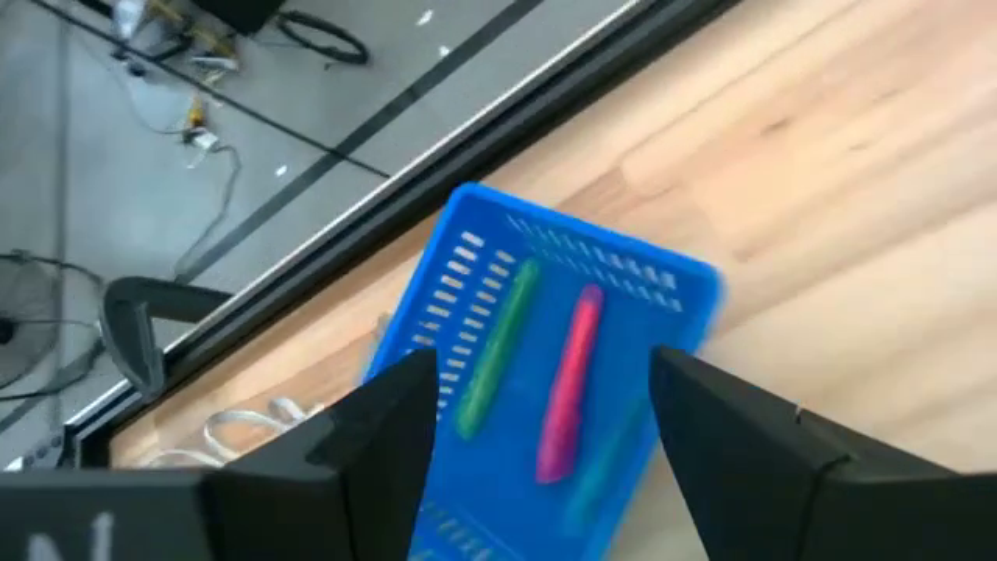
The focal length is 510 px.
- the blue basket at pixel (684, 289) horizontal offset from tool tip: 0.05 m right.
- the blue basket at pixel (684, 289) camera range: 0.18 m.
